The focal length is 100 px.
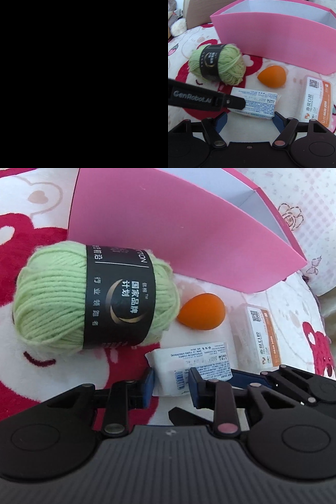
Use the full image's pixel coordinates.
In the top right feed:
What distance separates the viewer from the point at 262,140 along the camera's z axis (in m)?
0.137

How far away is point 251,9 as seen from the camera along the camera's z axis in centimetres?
30.6

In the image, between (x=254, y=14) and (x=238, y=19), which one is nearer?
(x=254, y=14)

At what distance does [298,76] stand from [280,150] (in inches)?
6.89

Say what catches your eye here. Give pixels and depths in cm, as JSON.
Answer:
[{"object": "green yarn ball", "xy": [217, 64], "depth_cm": 15.7}, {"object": "brown cardboard panel", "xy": [198, 10], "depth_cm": 37.0}, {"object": "floss box", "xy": [317, 101], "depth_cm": 13.1}, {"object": "white tissue pack", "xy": [257, 104], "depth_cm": 13.9}, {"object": "orange sponge", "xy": [272, 76], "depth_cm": 17.3}, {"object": "pink box", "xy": [284, 40], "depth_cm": 16.8}]

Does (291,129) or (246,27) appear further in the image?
(246,27)

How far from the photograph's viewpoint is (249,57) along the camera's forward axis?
0.239 meters

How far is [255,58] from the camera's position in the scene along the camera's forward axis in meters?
0.236

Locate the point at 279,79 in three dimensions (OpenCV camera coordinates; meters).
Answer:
(0.047, -0.008, 0.169)

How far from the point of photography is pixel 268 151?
48 mm

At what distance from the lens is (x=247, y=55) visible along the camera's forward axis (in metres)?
0.245

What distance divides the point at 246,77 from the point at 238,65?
0.045 m

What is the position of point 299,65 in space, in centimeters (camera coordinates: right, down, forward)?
(10.2, -4.2, 20.1)

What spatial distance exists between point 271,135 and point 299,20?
181mm

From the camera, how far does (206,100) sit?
8.1 cm

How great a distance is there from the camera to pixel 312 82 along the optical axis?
0.491 feet

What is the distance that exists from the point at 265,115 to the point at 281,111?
4.4 cm
